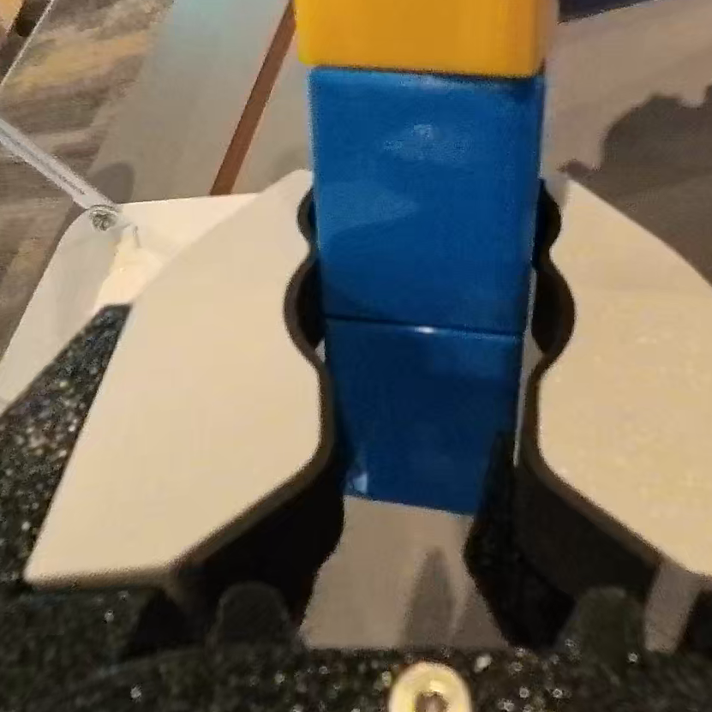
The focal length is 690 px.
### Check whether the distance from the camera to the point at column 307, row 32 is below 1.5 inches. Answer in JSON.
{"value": false}

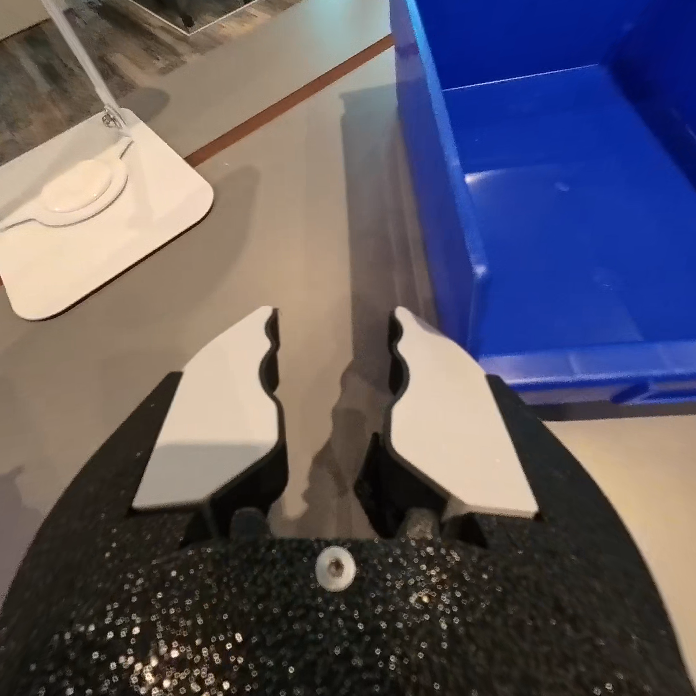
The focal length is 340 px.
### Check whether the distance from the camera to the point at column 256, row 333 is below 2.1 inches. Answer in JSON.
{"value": false}

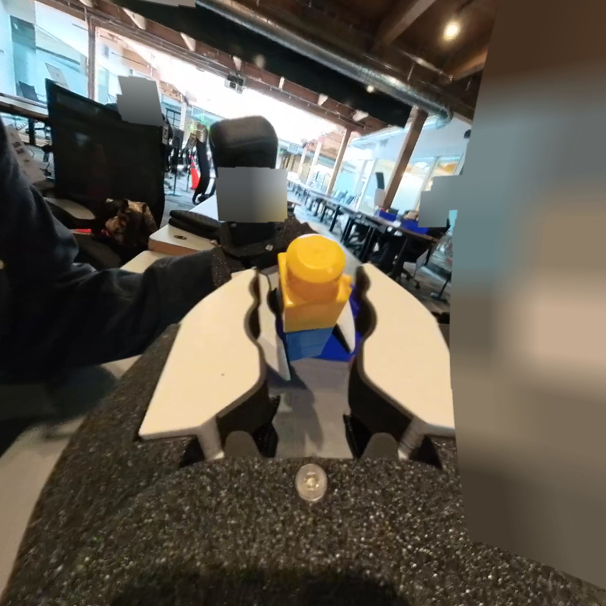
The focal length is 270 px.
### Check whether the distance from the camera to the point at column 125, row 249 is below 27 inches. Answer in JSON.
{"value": false}

